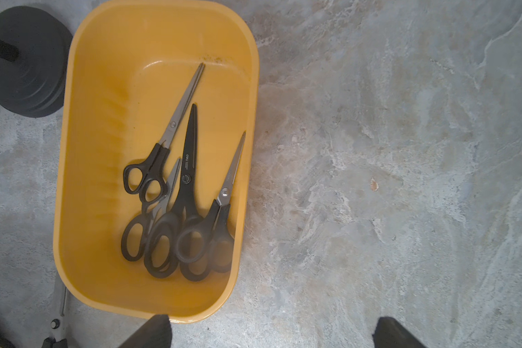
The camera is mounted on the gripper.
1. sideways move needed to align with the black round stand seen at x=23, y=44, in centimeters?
27.9 centimetres to the left, more or less.
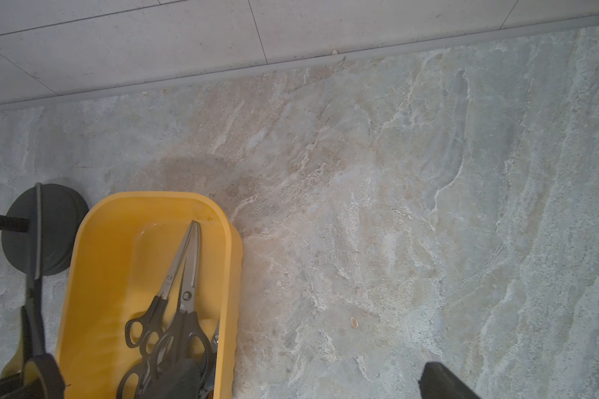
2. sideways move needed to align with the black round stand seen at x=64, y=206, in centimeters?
31.9 centimetres to the left, more or less.
